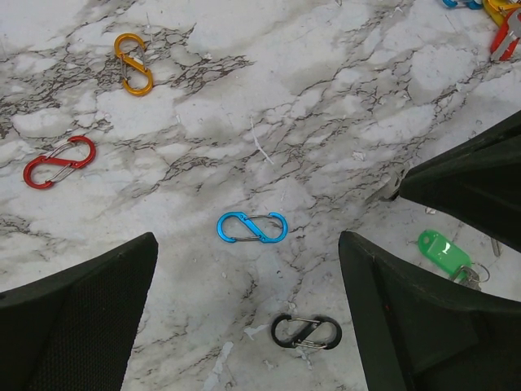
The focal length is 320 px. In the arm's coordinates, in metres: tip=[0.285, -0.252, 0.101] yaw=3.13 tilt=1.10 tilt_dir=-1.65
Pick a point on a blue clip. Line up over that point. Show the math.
Blue clip: pixel (251, 227)
Going straight down, the gripper lands at: (237, 250)
Error right in the image ≈ 0.010 m
Error up in the image ≈ 0.016 m
Image right, in the arm's axes = (cos(yaw), sin(yaw)) = (cos(3.13), sin(3.13)) = (-1.000, 0.012)
Image up, in the arm's axes = (-sin(yaw), cos(yaw)) = (-0.012, -1.000)
Move = error right × image right + error up × image up = 0.010 × (-1.000, 0.012) + 0.016 × (-0.012, -1.000) = (-0.010, -0.016) m
Goal = tip + move = (0.285, -0.252) + (-0.010, -0.016) = (0.275, -0.268) m
Length of the move = √((-0.010)² + (-0.016)²) = 0.019 m
Lined up before moving (within 0.02 m)? 0.019 < 0.02, so yes
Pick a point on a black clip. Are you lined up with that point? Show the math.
Black clip: pixel (307, 331)
Going straight down, the gripper lands at: (237, 250)
Error right in the image ≈ 0.051 m
Error up in the image ≈ -0.057 m
Image right, in the arm's axes = (cos(yaw), sin(yaw)) = (cos(3.13), sin(3.13)) = (-1.000, 0.012)
Image up, in the arm's axes = (-sin(yaw), cos(yaw)) = (-0.012, -1.000)
Move = error right × image right + error up × image up = 0.051 × (-1.000, 0.012) + (-0.057) × (-0.012, -1.000) = (-0.050, 0.058) m
Goal = tip + move = (0.285, -0.252) + (-0.050, 0.058) = (0.235, -0.194) m
Length of the move = √((-0.050)² + 0.058²) = 0.077 m
Lined up (within 0.02 m)? 0.077 ≥ 0.02, so no
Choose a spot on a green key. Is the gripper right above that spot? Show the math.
Green key: pixel (444, 252)
Going straight down, the gripper lands at: (237, 250)
Error right in the image ≈ 0.164 m
Error up in the image ≈ -0.001 m
Image right, in the arm's axes = (cos(yaw), sin(yaw)) = (cos(3.13), sin(3.13)) = (-1.000, 0.012)
Image up, in the arm's axes = (-sin(yaw), cos(yaw)) = (-0.012, -1.000)
Move = error right × image right + error up × image up = 0.164 × (-1.000, 0.012) + (-0.001) × (-0.012, -1.000) = (-0.164, 0.003) m
Goal = tip + move = (0.285, -0.252) + (-0.164, 0.003) = (0.121, -0.249) m
Length of the move = √((-0.164)² + 0.003²) = 0.164 m
Lined up (within 0.02 m)? 0.164 ≥ 0.02, so no
